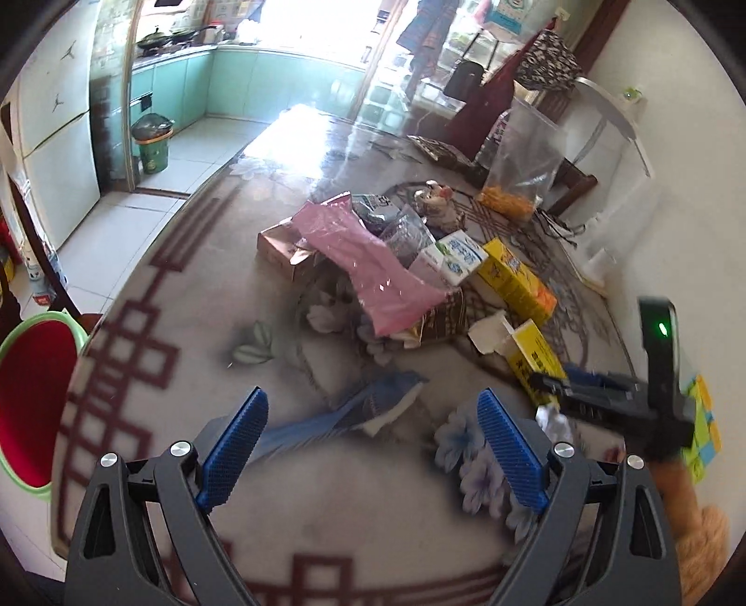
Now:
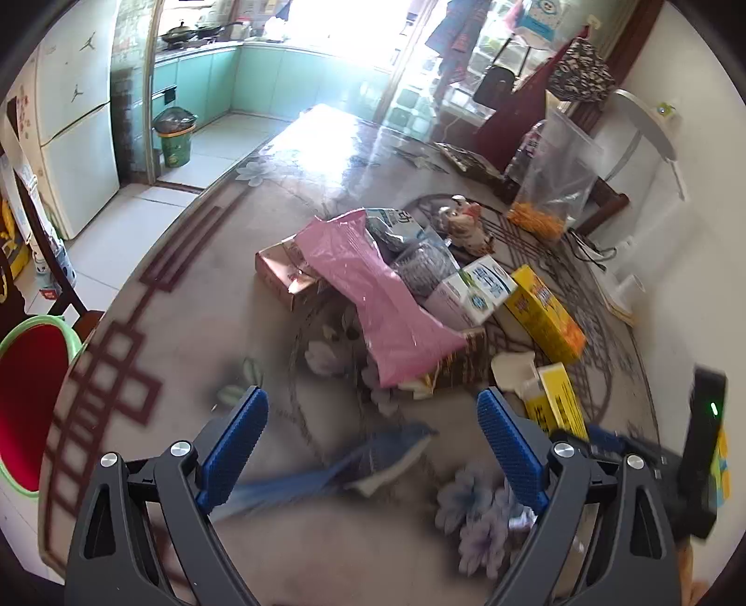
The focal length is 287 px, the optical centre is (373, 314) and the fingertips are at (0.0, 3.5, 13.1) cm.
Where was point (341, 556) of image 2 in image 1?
[354, 495]
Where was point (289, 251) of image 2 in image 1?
[287, 230]
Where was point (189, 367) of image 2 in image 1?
[204, 333]
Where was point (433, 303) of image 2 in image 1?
[415, 268]
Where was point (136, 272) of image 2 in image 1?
[145, 257]
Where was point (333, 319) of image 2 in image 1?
[328, 287]
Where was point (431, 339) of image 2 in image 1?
[415, 294]
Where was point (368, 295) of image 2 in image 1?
[358, 261]
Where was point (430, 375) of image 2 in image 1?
[416, 327]
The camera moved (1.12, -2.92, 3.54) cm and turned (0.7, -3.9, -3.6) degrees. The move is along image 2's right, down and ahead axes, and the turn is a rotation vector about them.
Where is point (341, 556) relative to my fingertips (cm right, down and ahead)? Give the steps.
In image 1: (354, 495)
Lens distortion: too large to triangulate
Depth by eye ≈ 13.7 cm
Right of the camera ≈ -2.1 cm
Down from the camera ≈ 15.9 cm
From the fingertips = (right, down, depth) − fingertips = (-2.1, 15.9, 13.7) − (0.0, 3.5, 13.1) = (-2.1, 12.4, 0.6) cm
If I closed now, would that point be between the fingertips? no
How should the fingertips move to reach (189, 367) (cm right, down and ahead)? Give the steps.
In image 1: (204, 333)
Lens distortion: too large to triangulate
Depth by eye ≈ 17.4 cm
Right of the camera ≈ -13.3 cm
Down from the camera ≈ 3.9 cm
From the fingertips = (right, down, depth) − fingertips = (-13.3, 3.9, 17.4) − (0.0, 3.5, 13.1) = (-13.3, 0.4, 4.3) cm
If I closed now, would that point be between the fingertips? no
